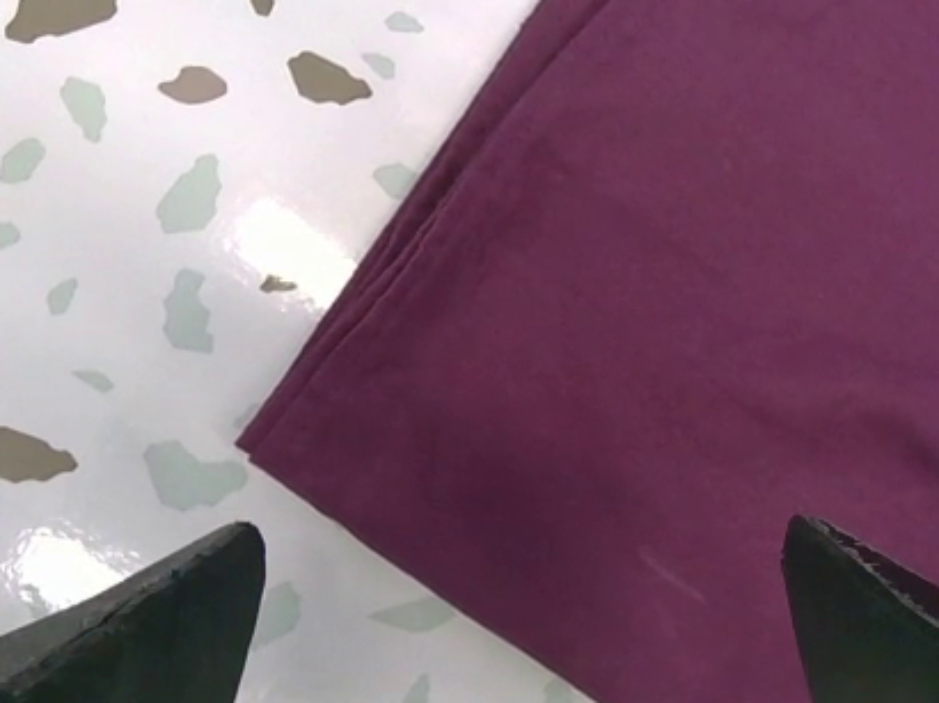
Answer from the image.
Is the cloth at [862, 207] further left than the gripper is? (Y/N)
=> N
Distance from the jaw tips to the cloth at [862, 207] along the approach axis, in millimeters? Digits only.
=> 106
